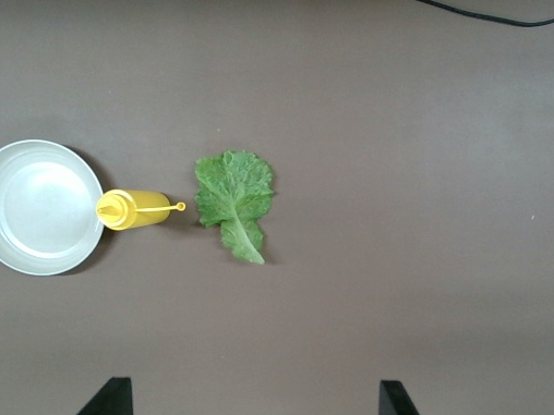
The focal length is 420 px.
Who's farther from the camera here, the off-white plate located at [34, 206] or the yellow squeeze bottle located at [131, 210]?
The off-white plate sits farther back.
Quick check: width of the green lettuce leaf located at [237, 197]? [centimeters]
The green lettuce leaf located at [237, 197]: about 10.7 cm.
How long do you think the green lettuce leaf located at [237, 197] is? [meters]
Somewhere around 0.152 m.
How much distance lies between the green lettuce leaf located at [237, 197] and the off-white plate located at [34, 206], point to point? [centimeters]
My estimate is 30.8 cm.
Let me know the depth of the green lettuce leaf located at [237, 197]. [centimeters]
That's 61.0 cm.
